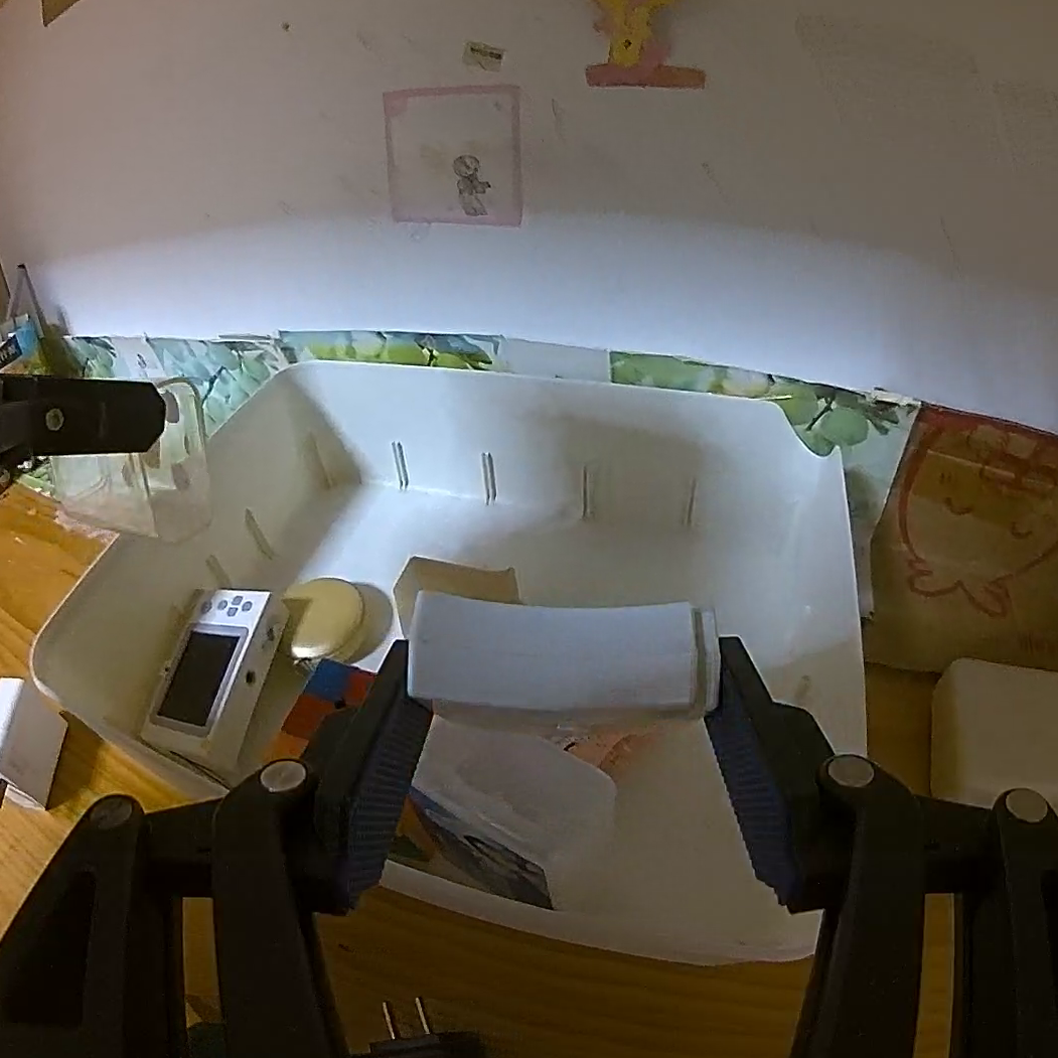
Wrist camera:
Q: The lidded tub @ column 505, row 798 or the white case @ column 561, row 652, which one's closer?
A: white case
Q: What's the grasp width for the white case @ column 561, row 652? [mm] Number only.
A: 22
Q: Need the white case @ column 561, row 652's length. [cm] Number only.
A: 5.3
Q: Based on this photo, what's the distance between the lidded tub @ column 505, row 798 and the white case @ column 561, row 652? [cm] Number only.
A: 7.4
